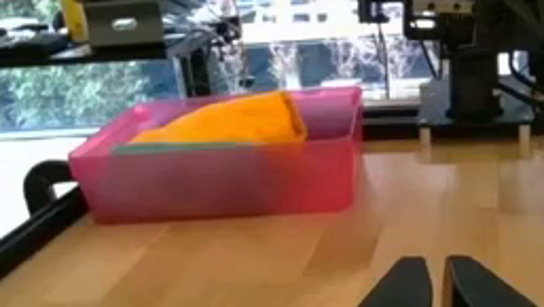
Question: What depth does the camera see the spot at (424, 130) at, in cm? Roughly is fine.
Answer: ~73 centimetres

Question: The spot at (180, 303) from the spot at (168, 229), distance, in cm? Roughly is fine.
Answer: ~13 centimetres

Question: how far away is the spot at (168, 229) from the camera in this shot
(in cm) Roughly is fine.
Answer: ~61 centimetres

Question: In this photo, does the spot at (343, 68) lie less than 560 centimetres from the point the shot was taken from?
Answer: yep

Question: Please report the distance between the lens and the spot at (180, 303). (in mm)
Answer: ~482 millimetres

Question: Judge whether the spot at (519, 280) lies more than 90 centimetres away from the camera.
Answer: nope

